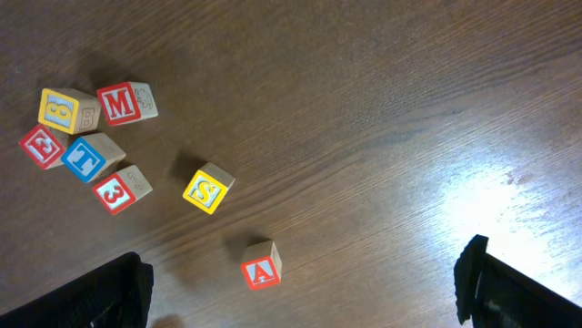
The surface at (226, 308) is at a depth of 319 mm.
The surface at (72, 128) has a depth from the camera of 246 mm.
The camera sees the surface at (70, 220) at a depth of 300 mm.
